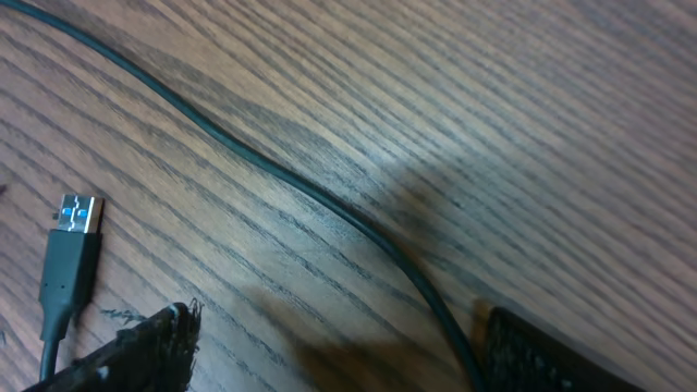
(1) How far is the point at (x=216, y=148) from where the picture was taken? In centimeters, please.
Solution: 12.4 cm.
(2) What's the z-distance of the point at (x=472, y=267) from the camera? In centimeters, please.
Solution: 10.8 cm.
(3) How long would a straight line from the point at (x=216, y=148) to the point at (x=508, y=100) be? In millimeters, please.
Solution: 98 mm.
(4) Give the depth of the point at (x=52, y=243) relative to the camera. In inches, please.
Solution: 4.9 in.
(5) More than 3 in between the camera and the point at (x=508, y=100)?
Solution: Yep.
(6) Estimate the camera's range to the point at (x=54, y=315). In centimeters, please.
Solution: 12.0 cm.
